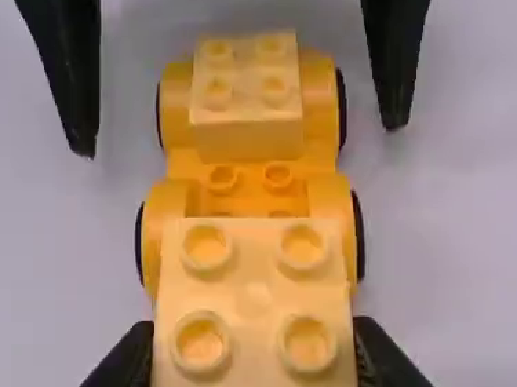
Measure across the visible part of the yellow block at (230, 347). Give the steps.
Physical span ≈ 3.1 cm
Edges: (153, 347), (353, 347)
Apparent span = 353 - 153 = 200 px
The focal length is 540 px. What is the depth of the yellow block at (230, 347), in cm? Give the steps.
Depth = focal length * physical span / apparent span = 540 * 3.1 / 200 = 8.4 cm
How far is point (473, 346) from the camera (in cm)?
14.7
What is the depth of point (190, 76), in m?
0.168
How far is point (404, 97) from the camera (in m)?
0.163
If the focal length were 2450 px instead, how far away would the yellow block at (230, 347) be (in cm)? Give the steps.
Depth = focal length * physical span / apparent span = 2450 * 3.1 / 200 = 38.0 cm
